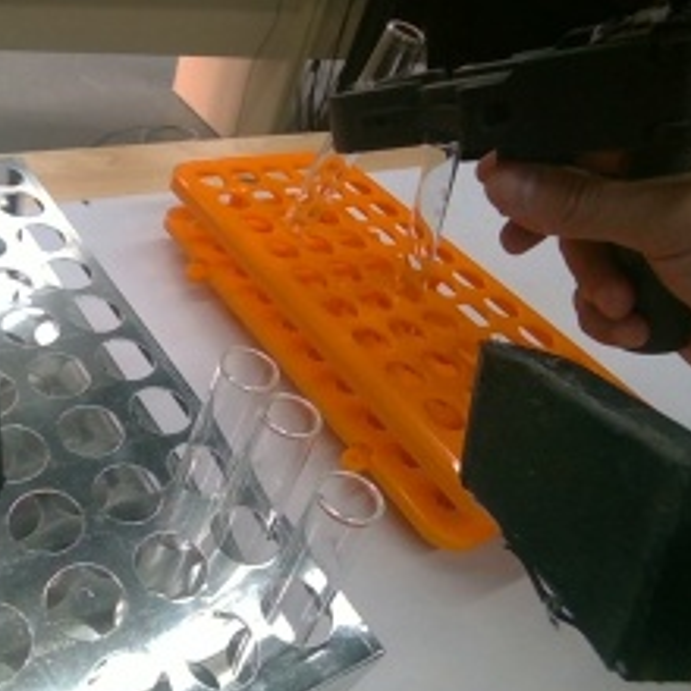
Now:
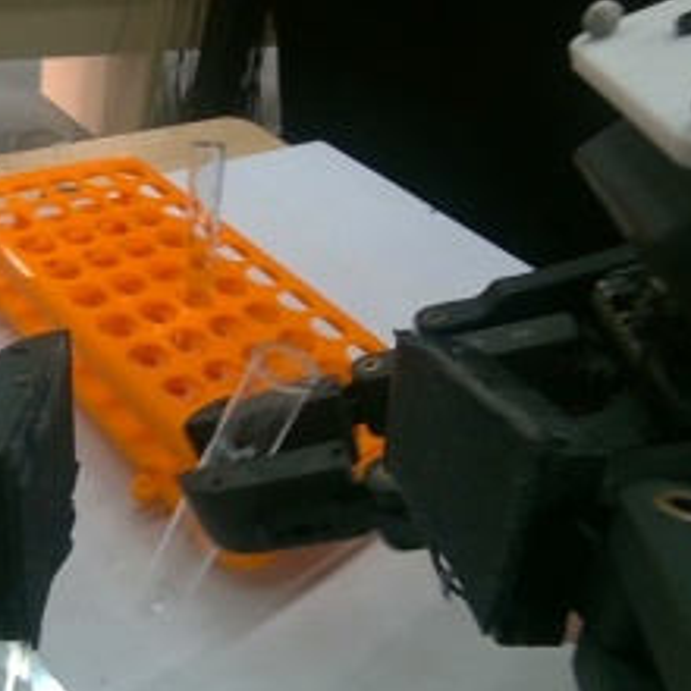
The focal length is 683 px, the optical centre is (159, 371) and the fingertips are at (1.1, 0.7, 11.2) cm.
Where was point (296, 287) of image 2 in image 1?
[502, 294]
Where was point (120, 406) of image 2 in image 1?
[335, 383]
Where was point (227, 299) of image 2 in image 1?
[438, 297]
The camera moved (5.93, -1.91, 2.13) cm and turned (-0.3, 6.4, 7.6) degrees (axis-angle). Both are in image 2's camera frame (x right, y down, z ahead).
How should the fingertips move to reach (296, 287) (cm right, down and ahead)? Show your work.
Same point in image 1: (502, 294)
Lens distortion: small
Corrected for the turn = (502, 294) rotated by (0.3, -6.4, -7.6) degrees = (399, 256)
Disparity in x = 399 - 296 = 103 px
Pixels from centre = 399 - 159 = 240 px
Depth = (focal length * move right - pixels from centre * move ahead) / disparity = (683 * 5.93 - 240 * 2.13) / 103 = (4050.19 - 511.2) / 103 = 3538.99 / 103 = 34.4 cm
Right of the camera = (x - centre x) * depth / focal length = (296 - 159) * 34.4 / 683 = 6.9 cm
Down from the camera = (y - centre y) * depth / focal length = (287 - 371) * 34.4 / 683 = -4.2 cm
Offset = (right, down, depth) - fingertips = (6.9, -4.2, 34.4) - (1.1, 0.7, 11.2) = (5.8, -4.9, 23.2) cm
Would the fingertips close on that exact spot? no
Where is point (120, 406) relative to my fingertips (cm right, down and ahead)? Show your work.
Same point in image 1: (335, 383)
Lens distortion: small
Corrected for the turn = (335, 383) rotated by (0.3, -6.4, -7.6) degrees = (256, 361)
Disparity in x = 256 - 120 = 136 px
Pixels from centre = 256 - 159 = 97 px
Depth = (focal length * move right - pixels from centre * move ahead) / disparity = (683 * 5.93 - 97 * 2.13) / 136 = (4050.19 - 206.61) / 136 = 3843.58 / 136 = 28.3 cm
Right of the camera = (x - centre x) * depth / focal length = (120 - 159) * 28.3 / 683 = -1.6 cm
Down from the camera = (y - centre y) * depth / focal length = (406 - 371) * 28.3 / 683 = 1.5 cm
Offset = (right, down, depth) - fingertips = (-1.6, 1.5, 28.3) - (1.1, 0.7, 11.2) = (-2.7, 0.8, 17.1) cm
Would the fingertips close on that exact spot? no
